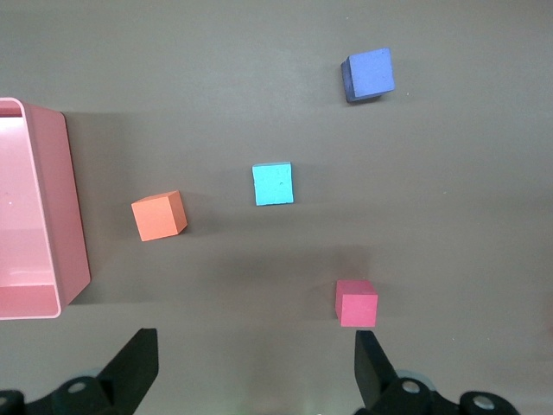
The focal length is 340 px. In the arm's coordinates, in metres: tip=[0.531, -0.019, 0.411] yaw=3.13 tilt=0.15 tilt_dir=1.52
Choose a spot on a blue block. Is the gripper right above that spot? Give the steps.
Blue block: pixel (367, 71)
Going straight down, the gripper lands at: (273, 196)
Offset right in the image: about 0.138 m
Offset up in the image: about 0.179 m
Image right, in the arm's axes = (cos(yaw), sin(yaw)) = (cos(3.13), sin(3.13)) = (-1.000, 0.012)
Image up, in the arm's axes = (-sin(yaw), cos(yaw)) = (-0.012, -1.000)
Move = offset right * image right + offset up * image up = 0.138 * (-1.000, 0.012) + 0.179 * (-0.012, -1.000) = (-0.140, -0.177) m
Target = tip + move = (0.531, -0.019) + (-0.140, -0.177) = (0.391, -0.196) m
Distance to move = sqrt((-0.140)^2 + (-0.177)^2) = 0.226 m
Lined up (within 0.02 m)? 0.226 >= 0.02, so no
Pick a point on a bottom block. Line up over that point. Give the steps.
Bottom block: pixel (356, 294)
Going straight down, the gripper lands at: (273, 196)
Offset right in the image: about 0.133 m
Offset up in the image: about -0.166 m
Image right, in the arm's axes = (cos(yaw), sin(yaw)) = (cos(3.13), sin(3.13)) = (-1.000, 0.012)
Image up, in the arm's axes = (-sin(yaw), cos(yaw)) = (-0.012, -1.000)
Move = offset right * image right + offset up * image up = 0.133 * (-1.000, 0.012) + (-0.166) * (-0.012, -1.000) = (-0.131, 0.168) m
Target = tip + move = (0.531, -0.019) + (-0.131, 0.168) = (0.400, 0.149) m
Distance to move = sqrt((-0.131)^2 + 0.168^2) = 0.213 m
Lined up before the move (within 0.02 m)? 0.213 >= 0.02, so no
